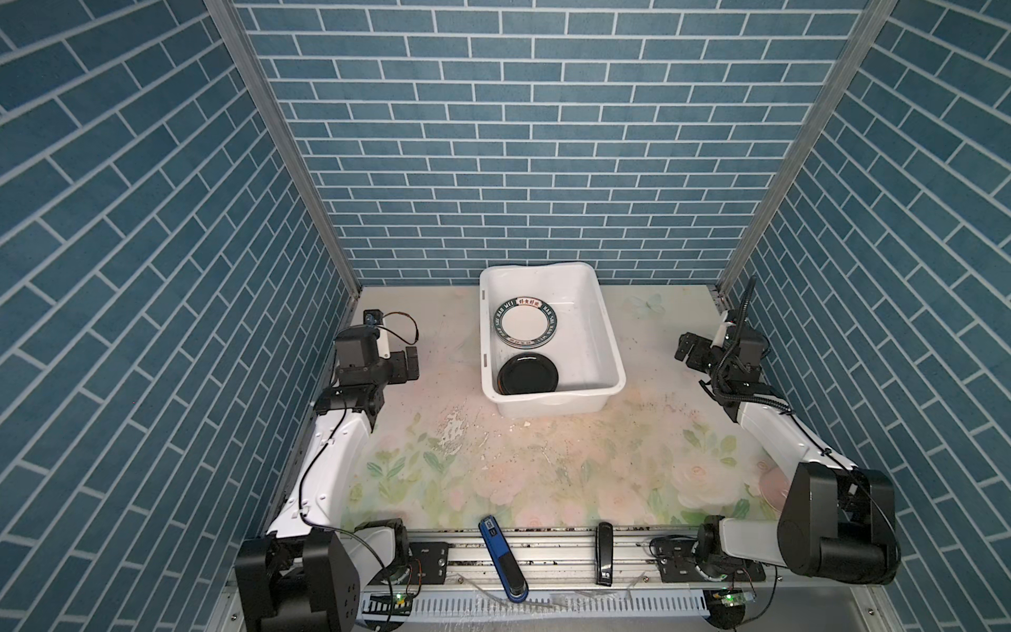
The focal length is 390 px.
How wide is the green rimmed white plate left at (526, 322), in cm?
18.6
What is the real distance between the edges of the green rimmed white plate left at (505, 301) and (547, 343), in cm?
18.7
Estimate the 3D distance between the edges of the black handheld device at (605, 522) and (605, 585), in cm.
10.3
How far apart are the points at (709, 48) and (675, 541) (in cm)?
98.4
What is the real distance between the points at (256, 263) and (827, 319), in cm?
123.3
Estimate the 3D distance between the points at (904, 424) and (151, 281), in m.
1.260
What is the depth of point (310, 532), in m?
0.406
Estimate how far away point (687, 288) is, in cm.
125.1
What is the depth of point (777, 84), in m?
0.824
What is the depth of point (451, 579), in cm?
73.5
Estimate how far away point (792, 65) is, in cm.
79.9
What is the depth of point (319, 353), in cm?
106.8
